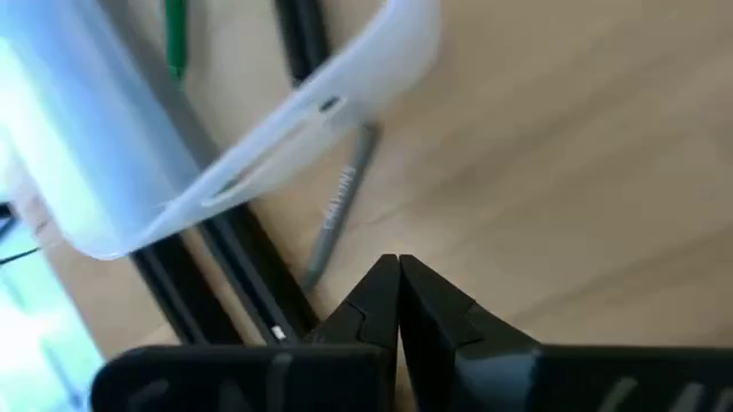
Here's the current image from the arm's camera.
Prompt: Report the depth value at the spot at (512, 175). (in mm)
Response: 137

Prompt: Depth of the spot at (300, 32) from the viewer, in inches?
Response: 6.0

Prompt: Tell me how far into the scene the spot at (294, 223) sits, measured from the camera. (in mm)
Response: 174

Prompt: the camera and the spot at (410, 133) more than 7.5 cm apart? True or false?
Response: True.

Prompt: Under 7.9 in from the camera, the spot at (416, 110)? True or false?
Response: True.

